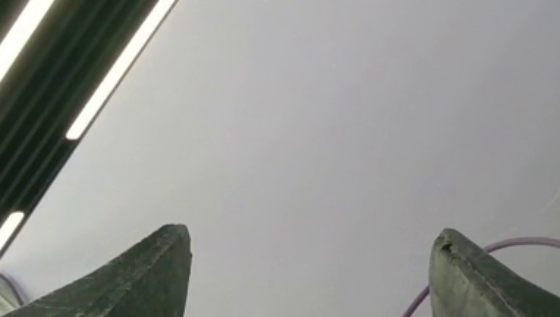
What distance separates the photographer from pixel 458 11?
895mm

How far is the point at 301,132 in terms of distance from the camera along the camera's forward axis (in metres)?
0.969

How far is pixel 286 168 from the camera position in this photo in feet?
3.214

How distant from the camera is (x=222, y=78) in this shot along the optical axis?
993 millimetres

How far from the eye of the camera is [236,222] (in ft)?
3.305

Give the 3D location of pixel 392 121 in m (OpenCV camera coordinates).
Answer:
(0.167, -0.055, 0.932)

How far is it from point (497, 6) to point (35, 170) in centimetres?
295.7

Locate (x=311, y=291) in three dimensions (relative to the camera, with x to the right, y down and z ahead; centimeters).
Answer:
(5.1, 20.6, 98.5)

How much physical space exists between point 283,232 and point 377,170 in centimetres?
17.6

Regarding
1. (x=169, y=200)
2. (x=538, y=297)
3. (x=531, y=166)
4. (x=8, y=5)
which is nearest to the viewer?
(x=538, y=297)

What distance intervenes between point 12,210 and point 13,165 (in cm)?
34.0

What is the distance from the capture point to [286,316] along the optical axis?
3.275ft

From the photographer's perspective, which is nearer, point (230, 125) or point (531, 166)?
point (531, 166)

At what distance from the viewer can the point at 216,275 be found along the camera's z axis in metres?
1.023

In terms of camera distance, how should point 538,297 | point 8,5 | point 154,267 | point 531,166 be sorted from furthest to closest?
point 8,5 → point 531,166 → point 154,267 → point 538,297

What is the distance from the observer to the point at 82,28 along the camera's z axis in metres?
2.945

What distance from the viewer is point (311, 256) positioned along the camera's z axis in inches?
38.61

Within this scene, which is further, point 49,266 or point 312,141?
point 49,266

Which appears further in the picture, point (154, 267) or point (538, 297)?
point (154, 267)

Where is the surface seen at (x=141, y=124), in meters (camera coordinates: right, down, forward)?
(-0.220, -0.055, 1.033)

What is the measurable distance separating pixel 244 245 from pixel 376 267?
210mm

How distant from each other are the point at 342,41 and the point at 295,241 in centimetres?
31.2

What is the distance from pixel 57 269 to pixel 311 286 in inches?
17.26
